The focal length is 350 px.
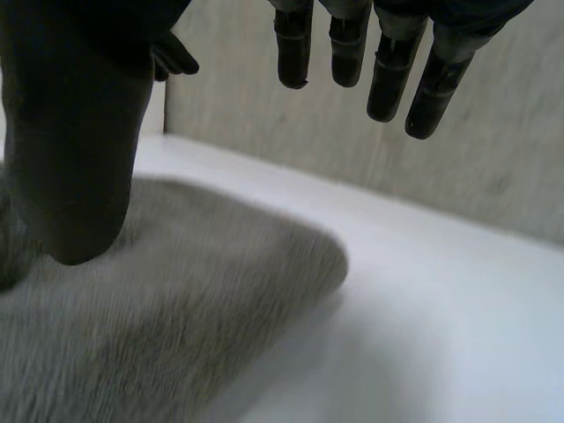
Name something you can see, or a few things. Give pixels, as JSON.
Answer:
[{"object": "towel", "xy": [132, 327]}]

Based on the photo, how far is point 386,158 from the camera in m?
0.63

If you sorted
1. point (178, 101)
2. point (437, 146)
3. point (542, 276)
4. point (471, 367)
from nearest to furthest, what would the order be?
1. point (471, 367)
2. point (542, 276)
3. point (437, 146)
4. point (178, 101)

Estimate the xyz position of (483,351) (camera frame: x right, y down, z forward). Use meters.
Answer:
(0.170, 0.118, 0.285)

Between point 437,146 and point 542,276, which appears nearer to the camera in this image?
point 542,276

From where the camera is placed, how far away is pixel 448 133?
0.57 meters

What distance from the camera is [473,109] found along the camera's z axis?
541 millimetres

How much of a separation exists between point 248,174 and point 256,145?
13.4cm

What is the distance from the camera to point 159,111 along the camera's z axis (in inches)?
35.33

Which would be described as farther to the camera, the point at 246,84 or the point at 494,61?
the point at 246,84

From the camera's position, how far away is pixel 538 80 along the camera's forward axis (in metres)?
0.49

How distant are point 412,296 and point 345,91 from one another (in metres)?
0.43

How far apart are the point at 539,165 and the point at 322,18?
0.44m

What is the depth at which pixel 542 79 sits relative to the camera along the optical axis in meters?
0.49

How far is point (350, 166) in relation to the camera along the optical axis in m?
0.67

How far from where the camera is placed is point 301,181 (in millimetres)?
666

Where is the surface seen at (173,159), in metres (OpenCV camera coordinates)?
(-0.215, -0.101, 0.707)

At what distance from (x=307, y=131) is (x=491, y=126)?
32.2 cm
